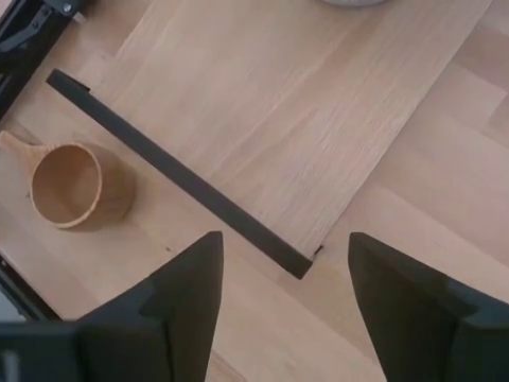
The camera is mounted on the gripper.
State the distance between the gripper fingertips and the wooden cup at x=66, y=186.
35.7 centimeters
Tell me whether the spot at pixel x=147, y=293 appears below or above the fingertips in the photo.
below
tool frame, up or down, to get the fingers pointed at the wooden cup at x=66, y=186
down
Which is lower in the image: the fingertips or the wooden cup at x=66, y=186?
the fingertips
